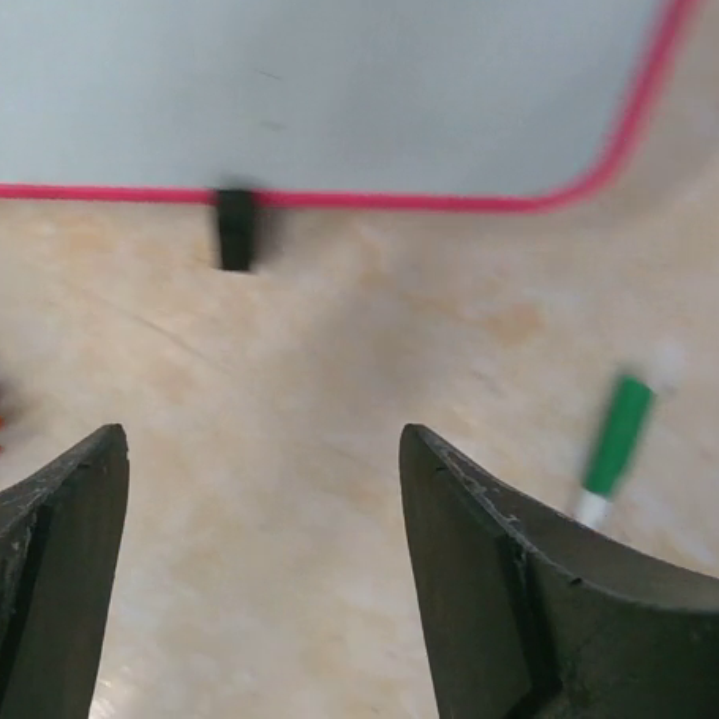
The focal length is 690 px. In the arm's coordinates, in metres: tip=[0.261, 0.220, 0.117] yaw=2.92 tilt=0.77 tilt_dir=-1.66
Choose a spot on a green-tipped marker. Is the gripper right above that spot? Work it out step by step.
Green-tipped marker: at (629, 403)
Where the gripper would land: (305, 369)
Offset right in the picture ≈ 0.113 m
Offset up in the picture ≈ -0.008 m
Picture right, in the arm's axes = (cos(yaw), sin(yaw)) = (cos(2.92), sin(2.92)) = (-0.976, 0.220)
Picture up, in the arm's axes = (-sin(yaw), cos(yaw)) = (-0.220, -0.976)
Move = offset right · picture right + offset up · picture up = 0.113 · (-0.976, 0.220) + (-0.008) · (-0.220, -0.976) = (-0.109, 0.033) m
Target = tip + move = (0.261, 0.220) + (-0.109, 0.033) = (0.152, 0.253) m
Distance to move = √((-0.109)² + 0.033²) = 0.114 m
Lined up (within 0.02 m)? 0.114 ≥ 0.02, so no
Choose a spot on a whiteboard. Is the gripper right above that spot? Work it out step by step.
Whiteboard: at (141, 79)
Where the gripper would land: (305, 369)
Offset right in the picture ≈ -0.040 m
Offset up in the picture ≈ 0.088 m
Picture right, in the arm's axes = (cos(yaw), sin(yaw)) = (cos(2.92), sin(2.92)) = (-0.976, 0.220)
Picture up, in the arm's axes = (-sin(yaw), cos(yaw)) = (-0.220, -0.976)
Move = offset right · picture right + offset up · picture up = -0.040 · (-0.976, 0.220) + 0.088 · (-0.220, -0.976) = (0.020, -0.095) m
Target = tip + move = (0.261, 0.220) + (0.020, -0.095) = (0.281, 0.125) m
Distance to move = √(0.020² + (-0.095)²) = 0.097 m
Lined up (within 0.02 m)? 0.097 ≥ 0.02, so no
